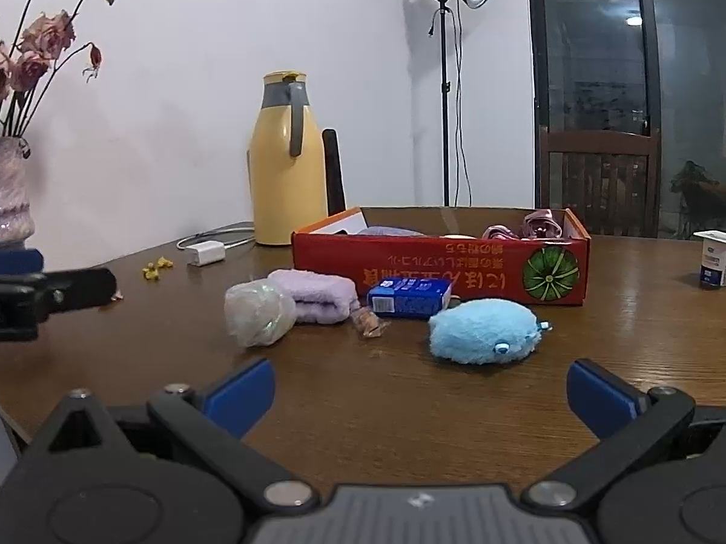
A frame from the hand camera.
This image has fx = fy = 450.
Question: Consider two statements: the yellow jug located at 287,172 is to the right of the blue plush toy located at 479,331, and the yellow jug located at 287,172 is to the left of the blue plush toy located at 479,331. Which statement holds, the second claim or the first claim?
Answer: The second claim

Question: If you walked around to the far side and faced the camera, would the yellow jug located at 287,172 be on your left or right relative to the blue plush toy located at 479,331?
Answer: Right

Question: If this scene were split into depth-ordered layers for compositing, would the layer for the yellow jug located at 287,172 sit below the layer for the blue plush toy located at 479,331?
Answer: Yes

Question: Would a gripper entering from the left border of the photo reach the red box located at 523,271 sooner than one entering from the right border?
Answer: No

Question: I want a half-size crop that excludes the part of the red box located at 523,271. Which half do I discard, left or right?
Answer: Right

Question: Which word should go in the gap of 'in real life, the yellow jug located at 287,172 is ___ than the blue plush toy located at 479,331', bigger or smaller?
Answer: Bigger

